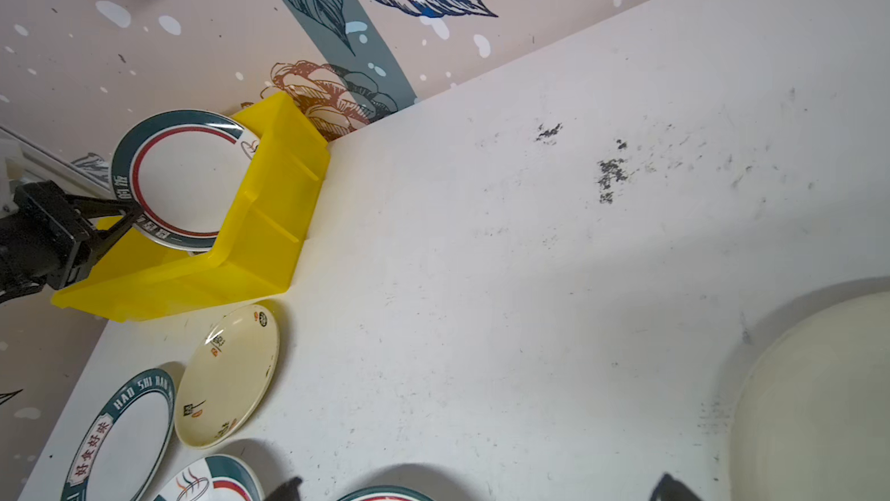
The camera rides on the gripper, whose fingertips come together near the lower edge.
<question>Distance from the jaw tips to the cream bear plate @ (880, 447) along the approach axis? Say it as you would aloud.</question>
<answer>Eight centimetres</answer>
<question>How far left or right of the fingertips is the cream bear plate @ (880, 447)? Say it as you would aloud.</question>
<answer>Right twenty-one centimetres</answer>
